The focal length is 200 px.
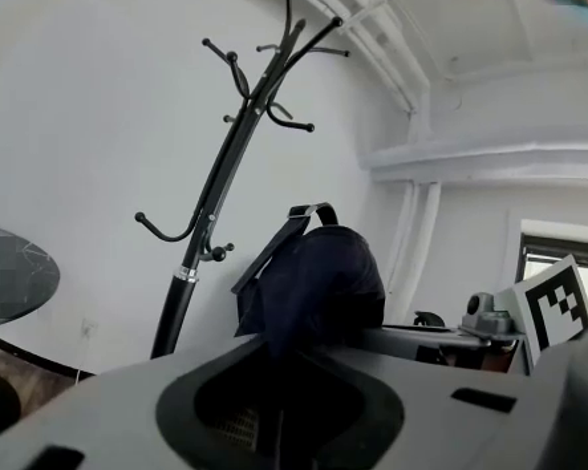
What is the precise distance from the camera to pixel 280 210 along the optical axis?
46.94 inches

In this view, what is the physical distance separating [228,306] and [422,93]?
7.351 feet

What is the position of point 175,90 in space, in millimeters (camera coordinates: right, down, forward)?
(-571, -729, 769)

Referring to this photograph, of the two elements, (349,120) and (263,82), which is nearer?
(263,82)

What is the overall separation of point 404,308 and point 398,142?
1.522 meters

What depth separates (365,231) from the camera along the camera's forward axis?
1.700 m

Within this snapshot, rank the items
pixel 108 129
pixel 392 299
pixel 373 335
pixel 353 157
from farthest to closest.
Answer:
pixel 353 157
pixel 392 299
pixel 108 129
pixel 373 335

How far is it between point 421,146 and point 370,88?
857 millimetres

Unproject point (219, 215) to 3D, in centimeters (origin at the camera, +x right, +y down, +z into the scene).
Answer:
(-38.1, -10.0, 98.1)

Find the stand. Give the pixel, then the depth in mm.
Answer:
(226, 170), 369 mm

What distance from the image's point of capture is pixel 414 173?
4.759 ft

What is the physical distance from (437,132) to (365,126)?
1.960 feet

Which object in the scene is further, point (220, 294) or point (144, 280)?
point (220, 294)

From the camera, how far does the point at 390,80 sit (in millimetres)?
1462

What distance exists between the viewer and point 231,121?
0.471 meters

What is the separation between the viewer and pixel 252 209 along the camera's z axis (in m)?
1.085

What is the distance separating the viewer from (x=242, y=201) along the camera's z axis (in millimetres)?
1043

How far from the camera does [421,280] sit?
4.254ft
